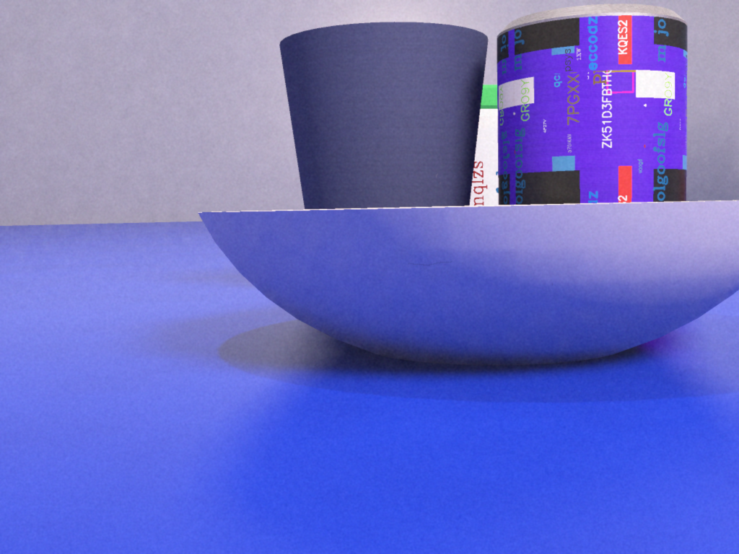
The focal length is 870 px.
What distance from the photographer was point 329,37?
34.7cm

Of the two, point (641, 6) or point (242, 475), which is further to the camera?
point (641, 6)

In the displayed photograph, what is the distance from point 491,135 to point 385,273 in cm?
39.1

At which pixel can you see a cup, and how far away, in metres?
[385,112], 0.347 metres

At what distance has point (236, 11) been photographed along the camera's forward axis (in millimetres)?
3257

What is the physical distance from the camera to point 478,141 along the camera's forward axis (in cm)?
55.1

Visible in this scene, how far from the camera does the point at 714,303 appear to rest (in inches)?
7.93

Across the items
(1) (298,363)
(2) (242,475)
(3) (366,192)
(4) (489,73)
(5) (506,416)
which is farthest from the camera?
(4) (489,73)

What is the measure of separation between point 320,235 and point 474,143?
213 millimetres

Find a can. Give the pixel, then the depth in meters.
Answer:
(592, 106), 0.318 meters

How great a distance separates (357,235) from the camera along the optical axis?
0.173 meters

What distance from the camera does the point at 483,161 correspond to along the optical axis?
552 mm

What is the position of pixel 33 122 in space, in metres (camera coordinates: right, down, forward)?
(-1.248, -0.573, 3.243)

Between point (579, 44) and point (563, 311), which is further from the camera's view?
point (579, 44)

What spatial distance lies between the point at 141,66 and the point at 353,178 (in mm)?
3107

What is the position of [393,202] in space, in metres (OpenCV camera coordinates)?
(0.010, -0.030, 0.355)

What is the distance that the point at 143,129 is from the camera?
327.0 cm

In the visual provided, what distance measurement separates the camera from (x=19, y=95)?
10.604ft
